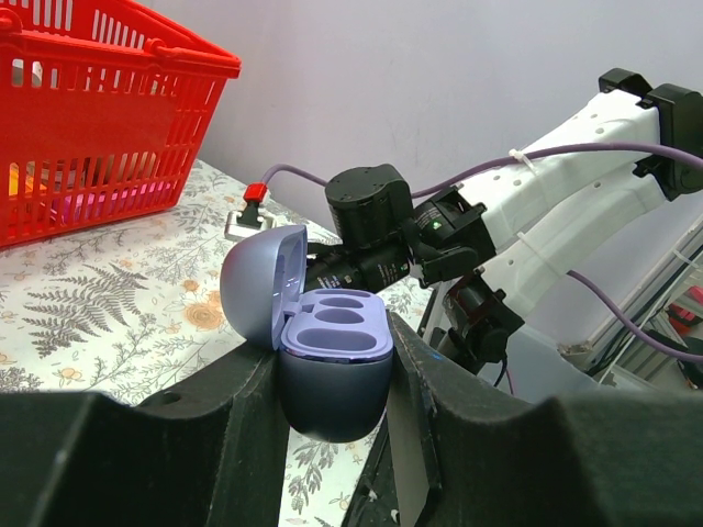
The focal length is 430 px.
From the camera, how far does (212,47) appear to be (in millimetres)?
579

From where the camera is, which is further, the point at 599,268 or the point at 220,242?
the point at 599,268

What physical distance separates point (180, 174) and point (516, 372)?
23.17 inches

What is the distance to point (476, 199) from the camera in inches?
16.20

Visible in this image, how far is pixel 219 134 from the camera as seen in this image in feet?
2.863

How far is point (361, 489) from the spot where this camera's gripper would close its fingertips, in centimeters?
30.9

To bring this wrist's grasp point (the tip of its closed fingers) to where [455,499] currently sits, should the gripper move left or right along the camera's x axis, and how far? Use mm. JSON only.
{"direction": "right", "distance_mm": 18}

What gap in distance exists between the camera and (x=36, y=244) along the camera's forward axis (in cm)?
48.9

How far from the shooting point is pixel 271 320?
0.097 m

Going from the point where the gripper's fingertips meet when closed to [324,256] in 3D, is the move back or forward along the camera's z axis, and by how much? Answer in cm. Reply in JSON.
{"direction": "forward", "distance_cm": 26.4}

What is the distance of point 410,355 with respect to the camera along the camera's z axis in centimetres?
10.2

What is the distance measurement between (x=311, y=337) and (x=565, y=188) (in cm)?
39.1

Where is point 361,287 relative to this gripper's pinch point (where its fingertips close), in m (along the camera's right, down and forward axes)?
(0.019, 0.000, 0.257)

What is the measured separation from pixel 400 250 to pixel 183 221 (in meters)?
0.383

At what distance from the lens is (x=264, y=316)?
0.097 metres

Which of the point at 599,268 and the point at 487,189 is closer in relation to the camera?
the point at 487,189

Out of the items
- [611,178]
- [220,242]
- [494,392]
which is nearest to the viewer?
[494,392]

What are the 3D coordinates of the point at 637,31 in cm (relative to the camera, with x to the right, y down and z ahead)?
(41.5, -33.3, 60.0)

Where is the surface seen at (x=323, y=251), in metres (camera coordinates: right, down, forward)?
(-0.019, -0.015, 0.415)

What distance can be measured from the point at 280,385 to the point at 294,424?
0.011 metres

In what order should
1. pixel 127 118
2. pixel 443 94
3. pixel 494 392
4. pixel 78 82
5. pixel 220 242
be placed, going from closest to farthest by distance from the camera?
1. pixel 494 392
2. pixel 78 82
3. pixel 127 118
4. pixel 220 242
5. pixel 443 94

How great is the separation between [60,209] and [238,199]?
33.4 centimetres

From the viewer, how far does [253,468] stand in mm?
80

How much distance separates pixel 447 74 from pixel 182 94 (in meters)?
0.418

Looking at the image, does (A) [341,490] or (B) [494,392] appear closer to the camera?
(B) [494,392]

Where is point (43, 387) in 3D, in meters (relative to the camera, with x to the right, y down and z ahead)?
(-0.250, 0.100, 0.355)

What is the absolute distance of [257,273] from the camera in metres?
0.098
